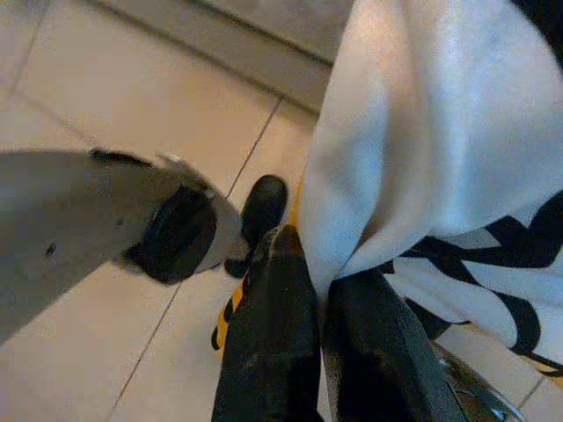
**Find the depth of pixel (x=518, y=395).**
It's 53.9 centimeters away.

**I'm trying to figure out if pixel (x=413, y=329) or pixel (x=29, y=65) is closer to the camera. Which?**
Pixel (x=413, y=329) is the nearer one.

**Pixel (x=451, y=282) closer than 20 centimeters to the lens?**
yep

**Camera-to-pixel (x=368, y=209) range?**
Approximately 6.7 centimeters.

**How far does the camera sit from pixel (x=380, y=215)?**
I'd say 6.9 centimeters.

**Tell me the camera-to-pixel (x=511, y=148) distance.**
The depth is 6.4 centimeters.

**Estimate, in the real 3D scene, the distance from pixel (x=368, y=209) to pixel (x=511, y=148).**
Looks like 2.8 centimeters.

